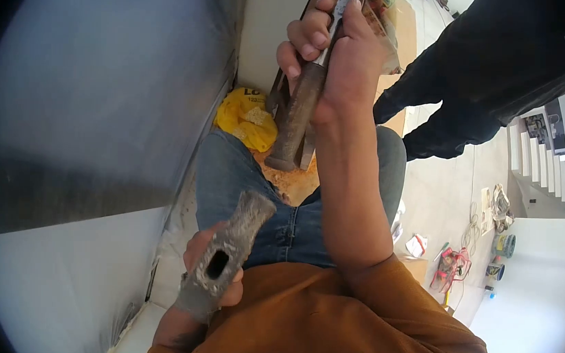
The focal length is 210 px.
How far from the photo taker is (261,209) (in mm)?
126

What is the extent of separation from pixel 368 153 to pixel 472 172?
7.512 ft

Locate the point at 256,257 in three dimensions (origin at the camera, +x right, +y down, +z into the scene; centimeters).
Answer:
(-5.2, 15.9, 39.2)

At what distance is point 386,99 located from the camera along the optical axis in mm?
829

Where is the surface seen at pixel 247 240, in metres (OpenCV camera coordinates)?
(-0.020, 0.037, 0.118)

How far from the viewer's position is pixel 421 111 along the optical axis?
1303mm

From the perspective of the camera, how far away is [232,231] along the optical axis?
0.116 metres

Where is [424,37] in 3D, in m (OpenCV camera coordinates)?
(1.458, -1.483, 1.457)

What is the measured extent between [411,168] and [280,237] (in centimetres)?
121.3

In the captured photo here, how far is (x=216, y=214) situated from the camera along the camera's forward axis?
45.7 cm

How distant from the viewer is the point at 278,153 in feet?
0.549

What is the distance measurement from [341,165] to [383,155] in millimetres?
297

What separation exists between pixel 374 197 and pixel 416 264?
41.52 inches

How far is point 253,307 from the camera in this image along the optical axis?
0.238 metres

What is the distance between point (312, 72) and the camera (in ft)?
0.505

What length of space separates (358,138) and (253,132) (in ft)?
2.924

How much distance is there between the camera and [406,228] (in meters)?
1.211
